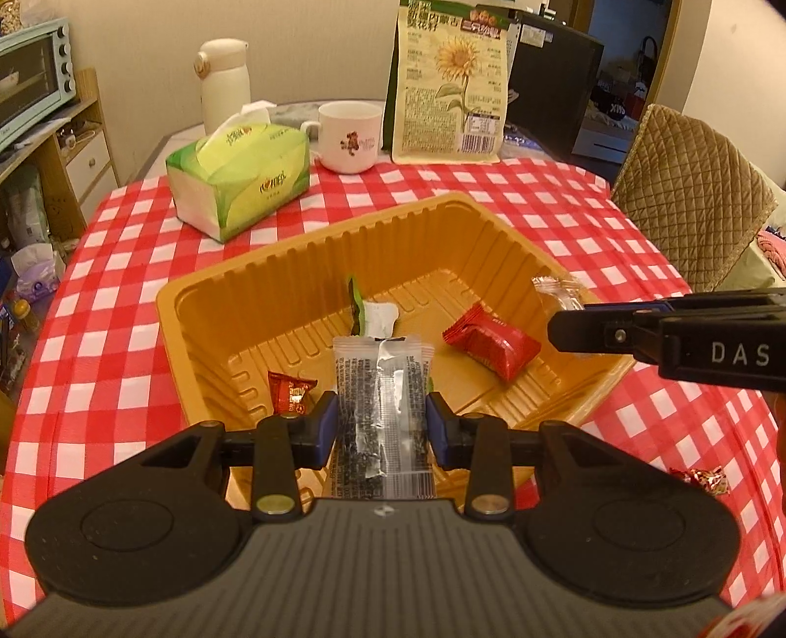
(1) Answer up or down. In the frame, which way is the large red snack packet located at 491,343 from the sunflower-seed bag located at 453,84?
Solution: Down.
(2) On the screen, which way vertically is the large red snack packet located at 491,343 from the green tissue box located at 240,176? Up or down?
Solution: Down.
(3) To get to the white mug, which way along the depth axis does the small red candy move, closer to the camera or farther from it?
Solution: Farther.
(4) with the silver-green packet located at 373,319 as reference, is the white mug up or down in the image
Solution: Up.
(5) If the robot picked up the silver-green packet located at 373,319, would it need to carry it left or right to reach the white flask?
Solution: Left.
